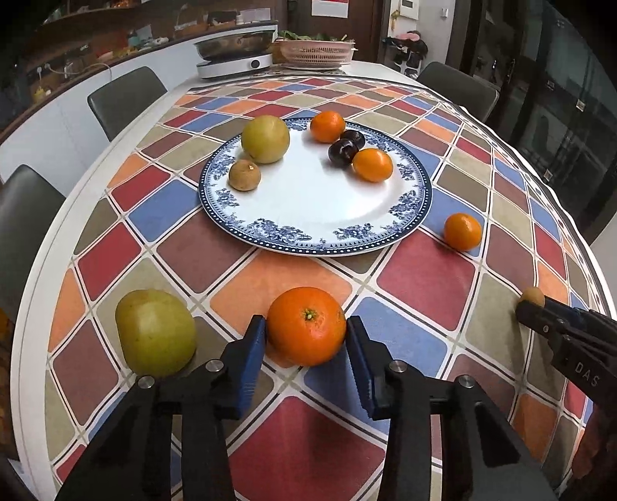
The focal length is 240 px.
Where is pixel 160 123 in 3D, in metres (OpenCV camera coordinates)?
(-0.274, -0.260, 0.329)

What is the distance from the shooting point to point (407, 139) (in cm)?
27.3

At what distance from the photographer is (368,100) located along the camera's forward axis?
369 mm

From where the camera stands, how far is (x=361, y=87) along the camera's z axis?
432 millimetres

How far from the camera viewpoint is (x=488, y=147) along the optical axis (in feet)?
1.010

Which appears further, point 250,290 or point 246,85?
point 246,85

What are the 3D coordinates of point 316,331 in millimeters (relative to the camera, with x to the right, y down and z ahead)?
(4, 30, 98)

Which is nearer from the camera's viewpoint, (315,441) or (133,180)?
(315,441)

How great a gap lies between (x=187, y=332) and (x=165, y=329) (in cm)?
1.3

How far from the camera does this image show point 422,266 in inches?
6.18

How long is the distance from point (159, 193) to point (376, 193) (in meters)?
0.213

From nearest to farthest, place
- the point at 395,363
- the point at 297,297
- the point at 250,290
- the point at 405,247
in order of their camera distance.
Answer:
the point at 395,363 → the point at 297,297 → the point at 250,290 → the point at 405,247

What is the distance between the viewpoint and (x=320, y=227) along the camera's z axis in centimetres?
16.6

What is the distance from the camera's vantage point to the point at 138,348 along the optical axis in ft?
0.273

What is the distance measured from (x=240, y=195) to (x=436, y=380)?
18.4cm

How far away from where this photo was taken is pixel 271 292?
0.477ft

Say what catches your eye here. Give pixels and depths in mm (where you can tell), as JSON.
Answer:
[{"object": "yellow-green fruit", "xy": [266, 138], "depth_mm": 190}, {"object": "pink basket", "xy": [317, 52]}, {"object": "brown fruit", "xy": [245, 175], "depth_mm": 183}, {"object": "blue-rimmed plate", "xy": [309, 246], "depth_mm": 150}, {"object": "pan", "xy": [235, 46]}, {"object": "large orange", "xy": [307, 336], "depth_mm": 97}]

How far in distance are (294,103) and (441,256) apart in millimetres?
343
